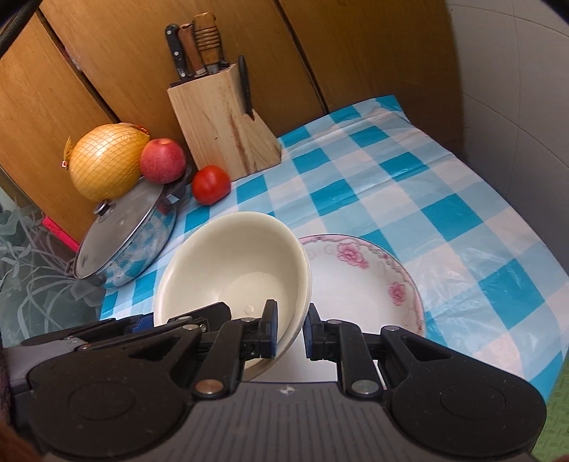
In the depth comparison of the point at x=211, y=259 and the point at x=328, y=244, the closer one is the point at x=211, y=259.
Between the point at x=477, y=193 and the point at x=499, y=270, the one that comes first in depth is the point at x=499, y=270.
From the viewpoint of this photo, the point at x=61, y=256 is 0.661 m away.
From the viewpoint of this photo, the point at x=91, y=207 is 0.544 m away.
By my estimate, the point at x=426, y=194 is 0.288 m from the camera.
Between the point at x=328, y=244 and the point at x=91, y=207, the distance is 0.628 m.
